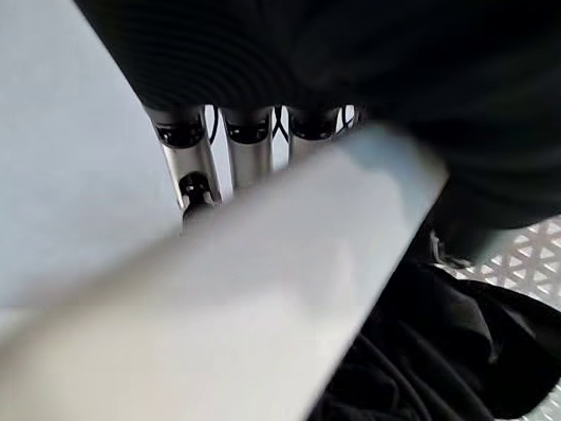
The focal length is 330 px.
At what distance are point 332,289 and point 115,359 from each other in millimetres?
49

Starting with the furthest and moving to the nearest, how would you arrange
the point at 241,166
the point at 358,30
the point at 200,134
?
1. the point at 241,166
2. the point at 200,134
3. the point at 358,30

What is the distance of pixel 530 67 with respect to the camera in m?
0.06

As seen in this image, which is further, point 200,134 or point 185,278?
point 200,134

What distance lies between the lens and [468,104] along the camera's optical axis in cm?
6.3

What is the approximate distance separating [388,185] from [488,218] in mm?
30

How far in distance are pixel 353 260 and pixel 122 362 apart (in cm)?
5.7

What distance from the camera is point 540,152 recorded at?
2.69 inches

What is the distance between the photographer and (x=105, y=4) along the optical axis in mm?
69

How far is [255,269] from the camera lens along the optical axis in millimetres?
76

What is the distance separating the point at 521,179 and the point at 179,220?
1.986ft

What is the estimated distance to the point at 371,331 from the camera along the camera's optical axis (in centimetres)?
12.2

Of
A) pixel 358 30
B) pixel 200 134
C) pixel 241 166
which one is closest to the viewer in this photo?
pixel 358 30

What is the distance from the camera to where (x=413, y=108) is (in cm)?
6.6

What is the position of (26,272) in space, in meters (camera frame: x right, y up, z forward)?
(-0.433, -0.107, 0.573)

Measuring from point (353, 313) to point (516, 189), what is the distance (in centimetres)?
4.9

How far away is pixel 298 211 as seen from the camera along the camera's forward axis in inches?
3.08

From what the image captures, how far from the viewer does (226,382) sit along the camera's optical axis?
65mm

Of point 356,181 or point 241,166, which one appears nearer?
point 356,181

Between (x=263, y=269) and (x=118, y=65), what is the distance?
0.07 m

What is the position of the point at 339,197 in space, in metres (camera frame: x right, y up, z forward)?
(0.015, 0.003, 0.082)

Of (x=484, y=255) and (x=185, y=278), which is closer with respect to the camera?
(x=185, y=278)

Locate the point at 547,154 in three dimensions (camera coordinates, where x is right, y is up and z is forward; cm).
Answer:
(5.5, 1.1, 6.8)
